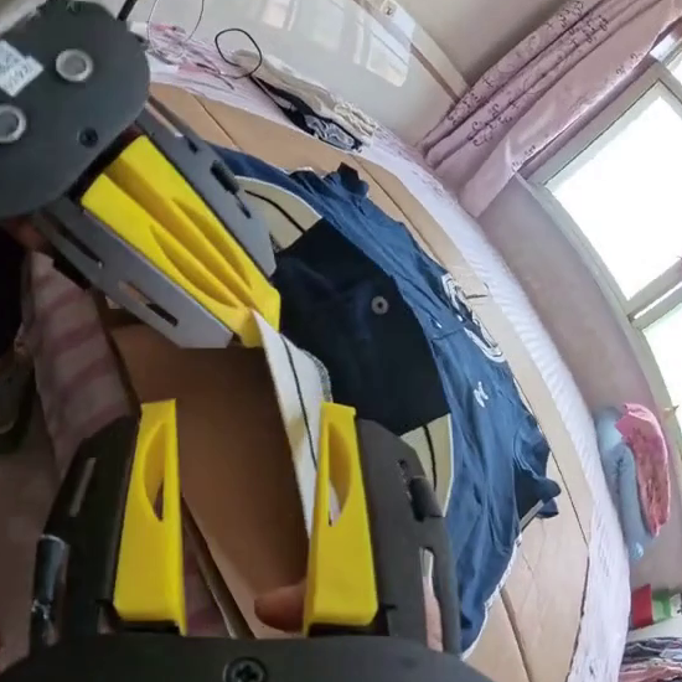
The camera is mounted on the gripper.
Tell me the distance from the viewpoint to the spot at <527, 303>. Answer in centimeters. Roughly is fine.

196 centimeters

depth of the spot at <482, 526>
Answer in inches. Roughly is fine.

14 inches

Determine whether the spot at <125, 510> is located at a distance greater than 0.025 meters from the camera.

Yes

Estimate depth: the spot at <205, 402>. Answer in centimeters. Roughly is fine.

23 centimeters

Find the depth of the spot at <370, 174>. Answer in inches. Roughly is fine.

40 inches

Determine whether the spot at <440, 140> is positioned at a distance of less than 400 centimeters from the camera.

Yes

